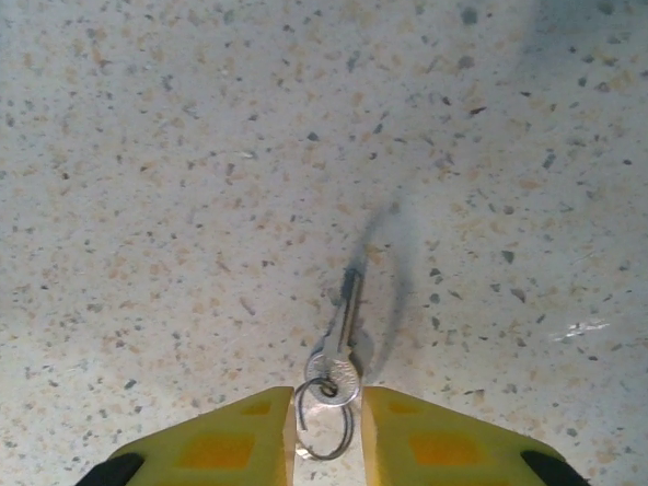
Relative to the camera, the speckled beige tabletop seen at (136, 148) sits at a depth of 12.9cm.
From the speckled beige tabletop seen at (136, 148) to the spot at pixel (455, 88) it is 9.2cm.
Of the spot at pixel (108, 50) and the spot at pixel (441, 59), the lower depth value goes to the spot at pixel (441, 59).
